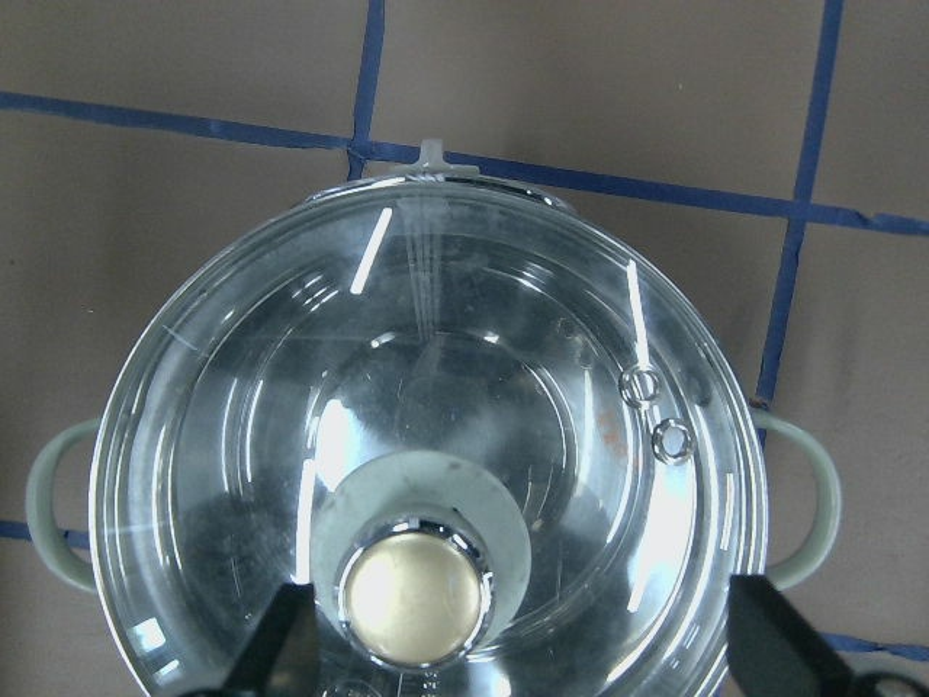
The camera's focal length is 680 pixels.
- Need depth of the lid at [427, 402] from the camera.
- 29.6 cm
- Quick one: in the hand's frame, is the lid at [427, 402] up or down from the tool line, and how far?
- up by 1.9 cm
- Looking at the image, is the lid at [427, 402] situated on the gripper's left or right?
- left
